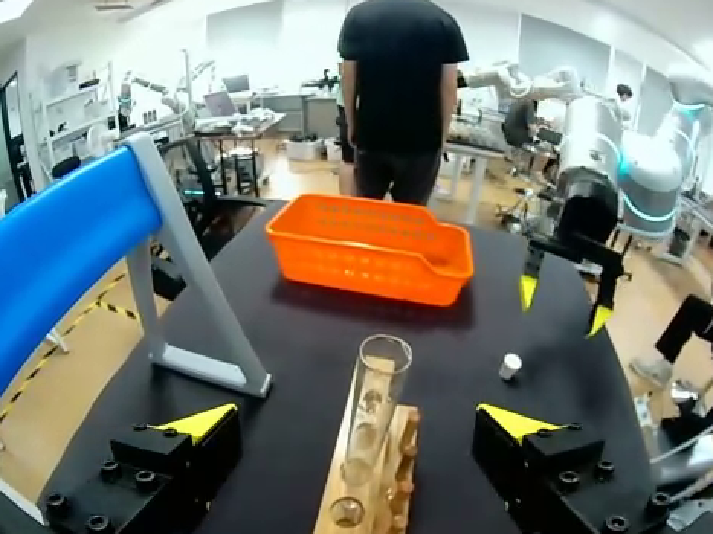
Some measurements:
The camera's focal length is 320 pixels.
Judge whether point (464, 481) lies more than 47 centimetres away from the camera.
no
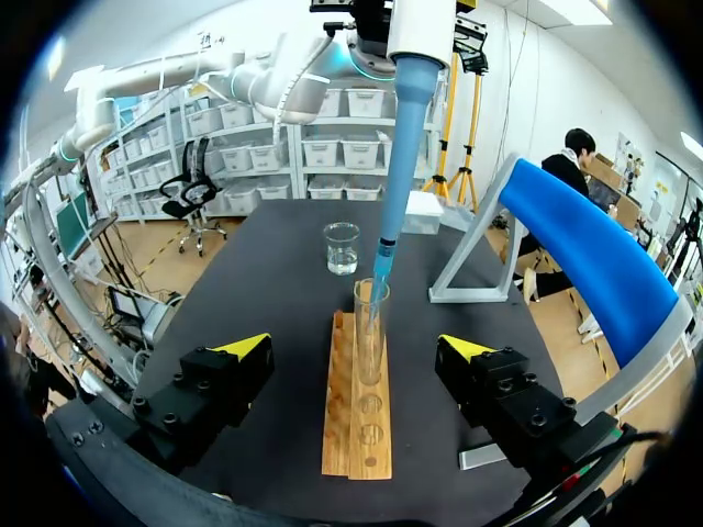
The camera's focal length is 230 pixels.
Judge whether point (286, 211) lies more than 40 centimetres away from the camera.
yes
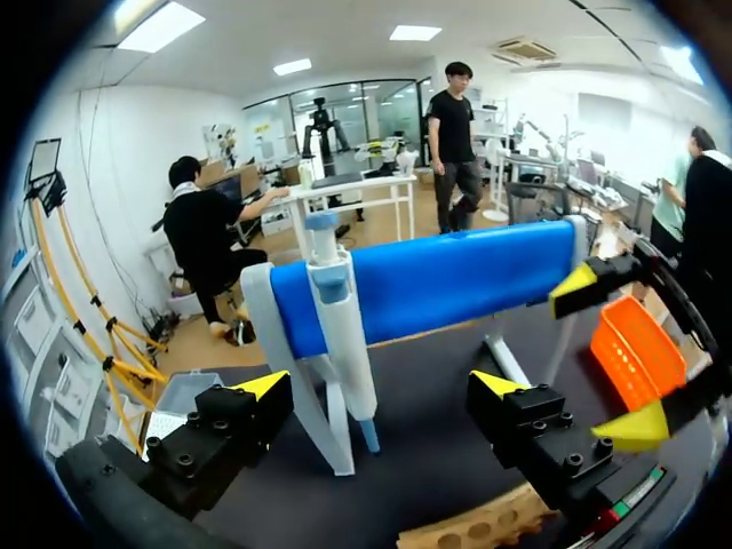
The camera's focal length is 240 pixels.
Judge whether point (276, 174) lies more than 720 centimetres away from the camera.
no
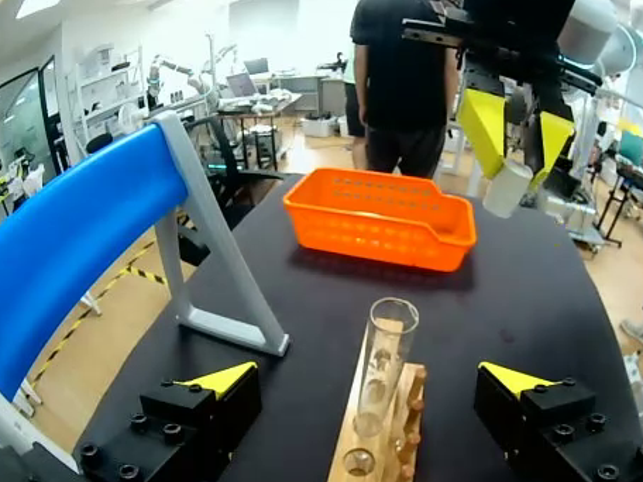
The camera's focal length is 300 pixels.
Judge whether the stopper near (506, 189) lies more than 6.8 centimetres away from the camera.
yes
